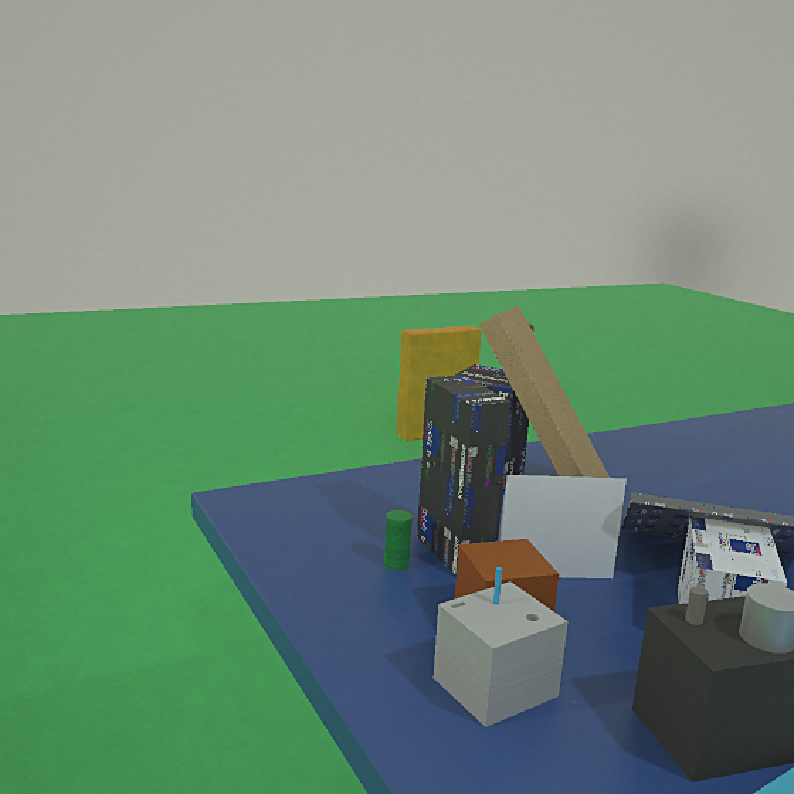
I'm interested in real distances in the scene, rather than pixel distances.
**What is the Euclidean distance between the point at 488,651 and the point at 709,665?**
approx. 132mm

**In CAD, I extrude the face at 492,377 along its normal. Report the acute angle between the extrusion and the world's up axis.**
approx. 1 deg

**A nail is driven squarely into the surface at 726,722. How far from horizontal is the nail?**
approx. 0 deg

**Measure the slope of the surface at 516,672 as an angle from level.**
approx. 90 deg

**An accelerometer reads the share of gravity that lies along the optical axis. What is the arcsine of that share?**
approx. 17 deg

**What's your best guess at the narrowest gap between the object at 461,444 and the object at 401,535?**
approx. 29mm

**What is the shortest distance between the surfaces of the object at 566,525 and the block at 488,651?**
approx. 116mm

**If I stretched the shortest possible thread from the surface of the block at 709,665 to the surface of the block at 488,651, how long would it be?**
approx. 49mm

